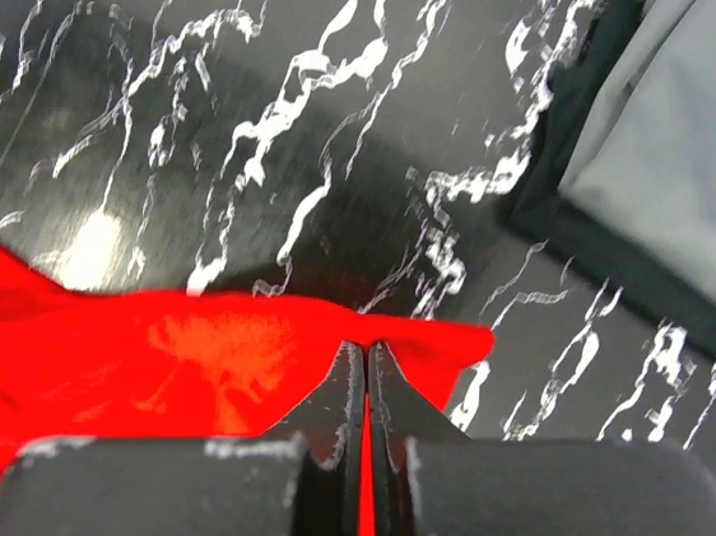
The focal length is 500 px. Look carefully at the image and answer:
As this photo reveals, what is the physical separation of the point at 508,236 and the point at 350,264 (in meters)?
0.099

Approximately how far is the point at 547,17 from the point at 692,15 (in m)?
0.079

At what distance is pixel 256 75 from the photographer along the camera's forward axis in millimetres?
291

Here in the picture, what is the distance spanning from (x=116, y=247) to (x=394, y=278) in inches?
6.35

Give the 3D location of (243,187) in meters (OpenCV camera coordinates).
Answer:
(-0.066, -0.046, 0.293)

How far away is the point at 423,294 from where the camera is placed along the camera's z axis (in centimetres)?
30.2

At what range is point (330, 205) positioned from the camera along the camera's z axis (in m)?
0.297

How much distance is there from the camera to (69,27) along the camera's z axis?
0.283 m

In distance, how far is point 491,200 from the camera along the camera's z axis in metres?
0.304

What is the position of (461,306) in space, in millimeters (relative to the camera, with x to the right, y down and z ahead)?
(64, 24, 305)

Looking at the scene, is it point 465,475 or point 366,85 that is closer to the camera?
point 465,475

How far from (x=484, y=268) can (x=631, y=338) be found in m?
0.109

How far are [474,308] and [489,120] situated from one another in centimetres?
11.5

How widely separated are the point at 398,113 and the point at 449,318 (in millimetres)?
127

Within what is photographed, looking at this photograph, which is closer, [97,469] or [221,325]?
[97,469]

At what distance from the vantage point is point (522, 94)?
0.303 metres

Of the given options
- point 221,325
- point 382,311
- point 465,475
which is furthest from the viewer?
point 382,311

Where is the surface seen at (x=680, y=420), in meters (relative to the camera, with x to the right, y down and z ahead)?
(0.214, 0.101, 0.318)

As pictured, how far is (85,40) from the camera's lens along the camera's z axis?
0.932 ft

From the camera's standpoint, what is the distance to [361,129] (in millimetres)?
297

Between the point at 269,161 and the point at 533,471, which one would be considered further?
the point at 269,161

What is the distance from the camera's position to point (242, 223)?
0.962 feet

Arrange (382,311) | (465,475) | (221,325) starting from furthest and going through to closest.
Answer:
1. (382,311)
2. (221,325)
3. (465,475)
